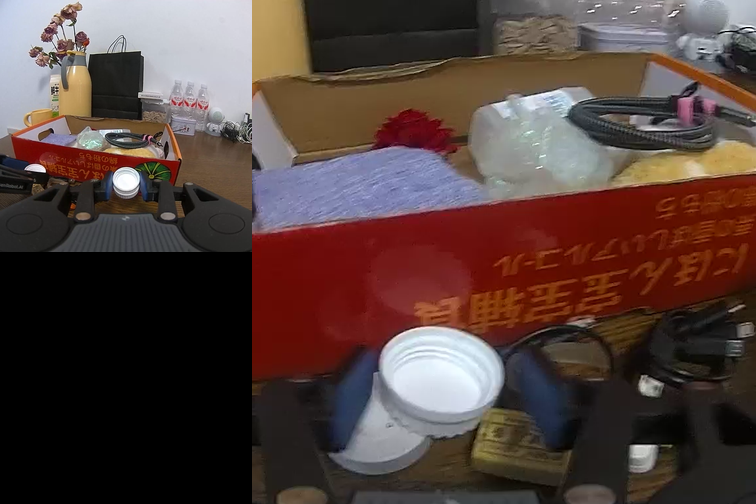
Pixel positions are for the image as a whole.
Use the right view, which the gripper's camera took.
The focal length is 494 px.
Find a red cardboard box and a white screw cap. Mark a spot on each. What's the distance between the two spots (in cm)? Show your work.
Red cardboard box: at (293, 282), depth ≈ 15.8 cm
White screw cap: at (442, 378), depth ≈ 15.7 cm
Gap in the image plane ≈ 5.8 cm
Depth gap = 15.8 - 15.7 = 0.1 cm
Straight-line distance = sqrt(gap in the image plane^2 + depth gap^2) = sqrt(5.8^2 + 0.1^2) = 5.8 cm
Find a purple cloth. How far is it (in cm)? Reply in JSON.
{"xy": [359, 191], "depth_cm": 23.2}
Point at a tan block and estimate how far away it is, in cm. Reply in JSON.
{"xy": [517, 447], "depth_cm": 14.5}
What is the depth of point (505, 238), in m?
0.164
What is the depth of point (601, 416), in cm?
8.4
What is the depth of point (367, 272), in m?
0.161
